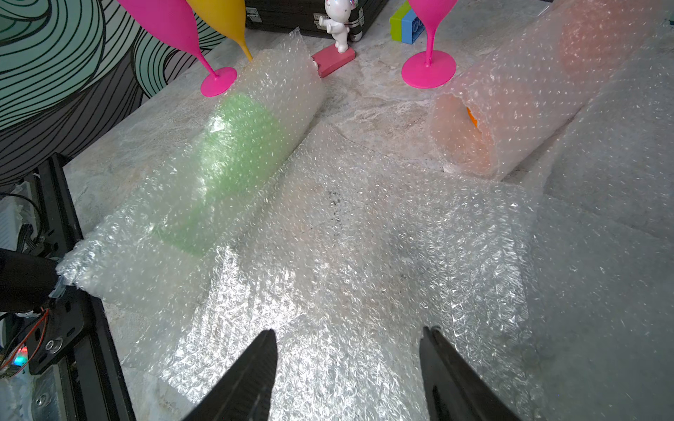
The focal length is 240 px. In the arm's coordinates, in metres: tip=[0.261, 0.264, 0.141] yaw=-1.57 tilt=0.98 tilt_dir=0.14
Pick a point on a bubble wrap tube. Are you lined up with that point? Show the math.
Bubble wrap tube: pixel (233, 156)
Going straight down, the gripper lands at: (371, 346)
Offset right in the picture ≈ -0.133 m
Offset up in the picture ≈ 0.165 m
Picture right, in the arm's axes = (cos(yaw), sin(yaw)) = (cos(-1.57), sin(-1.57)) = (0.001, -1.000)
Picture up, in the arm's axes = (-sin(yaw), cos(yaw)) = (1.000, 0.001)
Move = offset right × picture right + offset up × picture up = -0.133 × (0.001, -1.000) + 0.165 × (1.000, 0.001) = (0.165, 0.133) m
Target = tip + move = (0.261, 0.264) + (0.165, 0.133) = (0.426, 0.397) m
Length of the move = √(0.165² + 0.133²) = 0.212 m
Lined up (within 0.02 m)? 0.212 ≥ 0.02, so no
